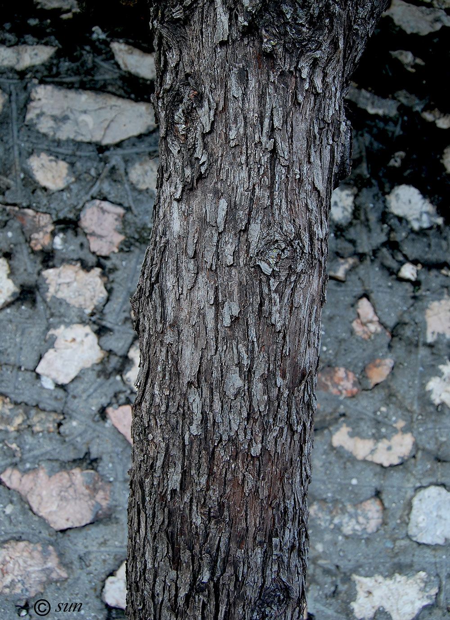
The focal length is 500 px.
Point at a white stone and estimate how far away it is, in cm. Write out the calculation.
Position in the image: (87, 115)
Endpoints: (27, 108), (155, 124)
Span in pixels = sqrt((155 - 27)^2 + (124 - 108)^2) = 129 px
Actual span ≈ 23.9 cm
Depth = focal length * actual span / span in pixels = 500 * 23.9 / 129 = 92.6 cm
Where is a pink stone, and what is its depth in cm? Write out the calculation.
Position in the image: (34, 226)
Endpoints: (16, 206), (49, 245)
Span in pixels = sqrt((49 - 16)^2 + (245 - 206)^2) = 51 px
Actual span ≈ 9.5 cm
Depth = focal length * actual span / span in pixels = 500 * 9.5 / 51 = 93.1 cm
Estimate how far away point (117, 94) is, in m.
0.92
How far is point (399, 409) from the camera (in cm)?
95.2
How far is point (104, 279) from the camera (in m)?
0.94
